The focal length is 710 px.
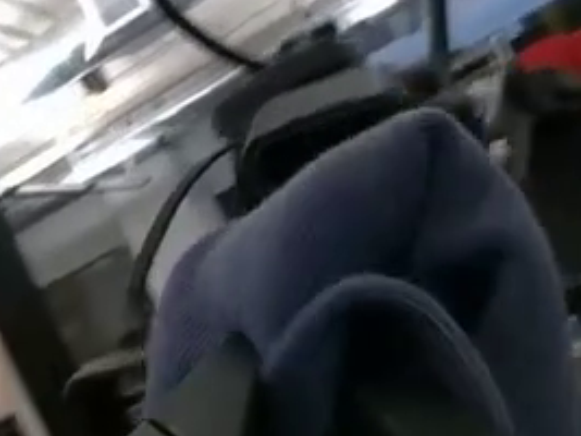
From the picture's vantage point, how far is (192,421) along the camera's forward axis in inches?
2.86

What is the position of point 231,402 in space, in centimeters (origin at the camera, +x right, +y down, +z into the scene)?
(-0.7, 2.1, 7.9)

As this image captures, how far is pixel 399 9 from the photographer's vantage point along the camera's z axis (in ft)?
17.07

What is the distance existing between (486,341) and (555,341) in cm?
1.2

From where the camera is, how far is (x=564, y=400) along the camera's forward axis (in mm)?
105

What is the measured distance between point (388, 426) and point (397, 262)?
0.03 m

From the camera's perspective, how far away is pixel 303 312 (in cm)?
9.5

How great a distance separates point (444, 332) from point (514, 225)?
2.1 cm

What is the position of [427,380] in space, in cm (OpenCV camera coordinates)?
(1.6, 2.0, 8.7)

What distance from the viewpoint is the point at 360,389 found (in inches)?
3.30

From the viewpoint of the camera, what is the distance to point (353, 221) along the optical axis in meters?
0.10

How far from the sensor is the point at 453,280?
102 millimetres

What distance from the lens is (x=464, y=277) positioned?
0.336 ft

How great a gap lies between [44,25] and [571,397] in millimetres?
4244

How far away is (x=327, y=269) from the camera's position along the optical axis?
0.326ft

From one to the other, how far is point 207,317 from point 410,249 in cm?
3.3

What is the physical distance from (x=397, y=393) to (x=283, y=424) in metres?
0.02

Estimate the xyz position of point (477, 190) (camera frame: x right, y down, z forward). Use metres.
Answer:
(0.026, -0.004, 0.105)
